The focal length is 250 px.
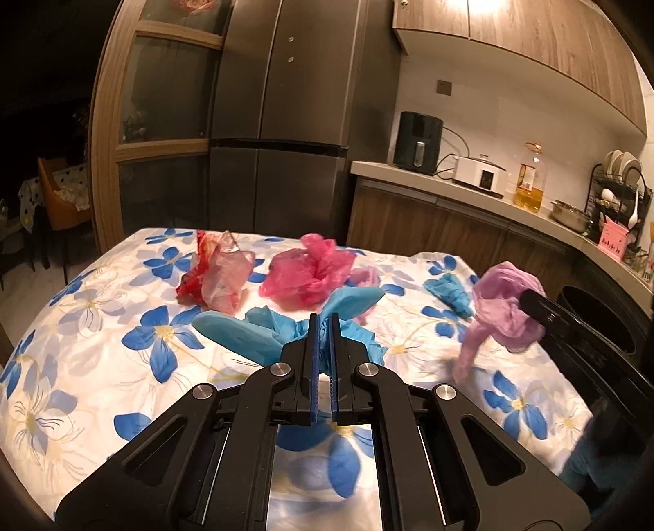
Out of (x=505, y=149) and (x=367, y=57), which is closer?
(x=367, y=57)

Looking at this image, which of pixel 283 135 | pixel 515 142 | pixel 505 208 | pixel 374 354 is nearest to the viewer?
pixel 374 354

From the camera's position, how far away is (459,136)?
43.25 inches

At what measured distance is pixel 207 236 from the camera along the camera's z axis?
249 millimetres

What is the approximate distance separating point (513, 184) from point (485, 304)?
53.49 inches

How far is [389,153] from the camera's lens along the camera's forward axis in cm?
131.9

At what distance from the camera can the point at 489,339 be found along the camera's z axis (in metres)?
0.290

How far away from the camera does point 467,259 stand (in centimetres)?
83.3

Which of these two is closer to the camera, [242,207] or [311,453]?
[311,453]

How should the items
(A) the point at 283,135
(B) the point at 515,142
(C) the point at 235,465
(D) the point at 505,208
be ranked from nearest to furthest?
(C) the point at 235,465
(D) the point at 505,208
(A) the point at 283,135
(B) the point at 515,142

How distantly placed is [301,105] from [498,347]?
2.987 ft

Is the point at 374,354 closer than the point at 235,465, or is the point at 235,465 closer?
the point at 235,465

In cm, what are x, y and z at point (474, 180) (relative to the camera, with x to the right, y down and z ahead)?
(64.3, -36.7, 90.3)

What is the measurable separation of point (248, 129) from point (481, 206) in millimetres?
958

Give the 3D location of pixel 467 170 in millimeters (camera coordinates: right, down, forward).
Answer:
(627, -417, 926)

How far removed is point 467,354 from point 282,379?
168 mm

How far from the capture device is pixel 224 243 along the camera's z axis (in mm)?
242

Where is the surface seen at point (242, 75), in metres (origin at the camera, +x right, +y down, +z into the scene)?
(-0.371, -0.834, 0.812)

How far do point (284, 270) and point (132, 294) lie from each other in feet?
0.671

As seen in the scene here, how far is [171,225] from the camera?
3.596 feet

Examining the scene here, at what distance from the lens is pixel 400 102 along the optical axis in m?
1.174

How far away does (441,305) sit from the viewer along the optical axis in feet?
1.201

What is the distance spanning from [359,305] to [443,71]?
1549 mm
